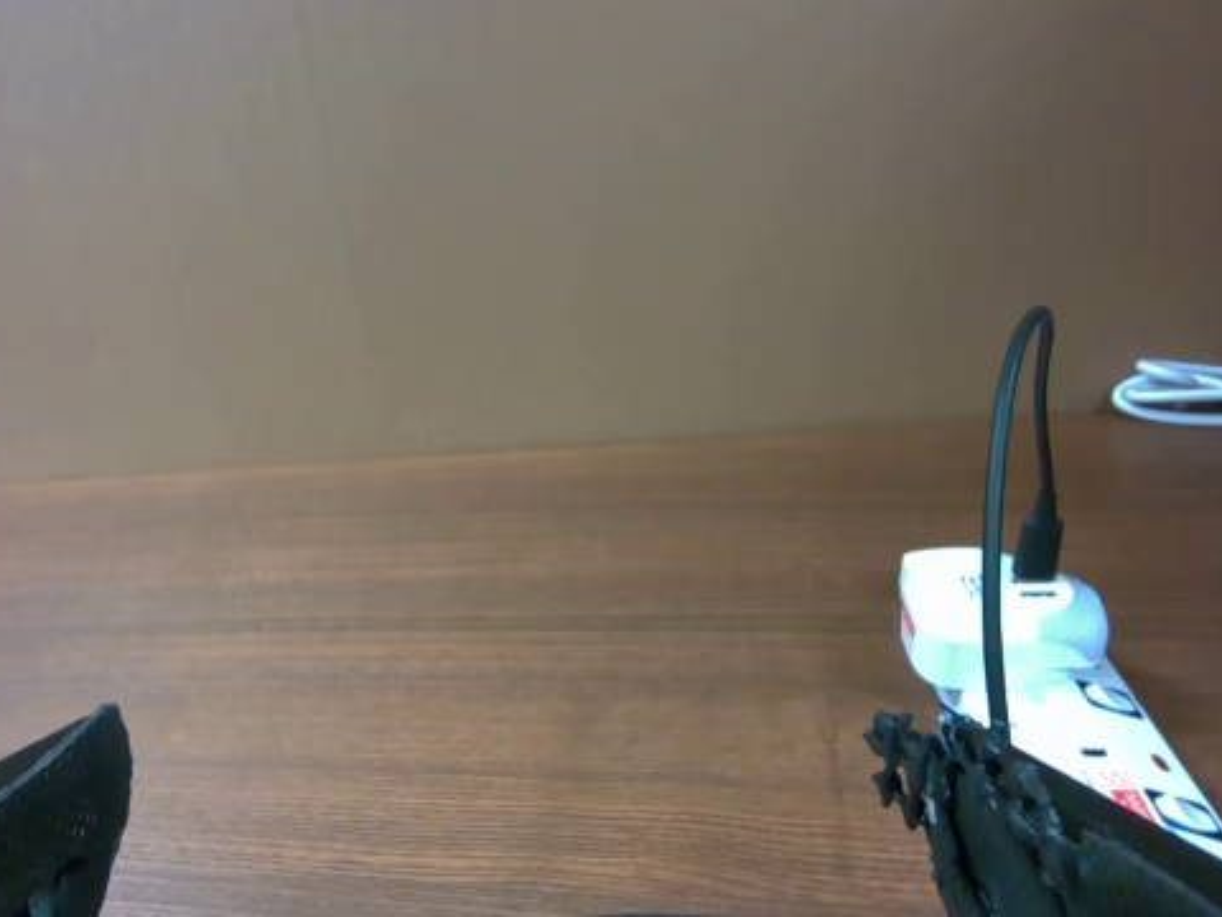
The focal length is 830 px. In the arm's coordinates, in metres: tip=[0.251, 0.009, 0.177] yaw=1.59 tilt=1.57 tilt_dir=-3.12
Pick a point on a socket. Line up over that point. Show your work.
Socket: pixel (1022, 638)
Going straight down, the gripper lands: below the image
Error right in the image ≈ 0.169 m
Error up in the image ≈ 0.184 m
Image right, in the arm's axes = (cos(yaw), sin(yaw)) = (cos(1.59), sin(1.59)) = (-0.019, 1.000)
Image up, in the arm's axes = (-sin(yaw), cos(yaw)) = (-1.000, -0.019)
Move = error right × image right + error up × image up = 0.169 × (-0.019, 1.000) + 0.184 × (-1.000, -0.019) = (-0.187, 0.166) m
Target = tip + move = (0.251, 0.009) + (-0.187, 0.166) = (0.064, 0.175) m
Distance to move = √((-0.187)² + 0.166²) = 0.250 m
Lined up before the move (within 0.02 m)? 0.250 ≥ 0.02, so no
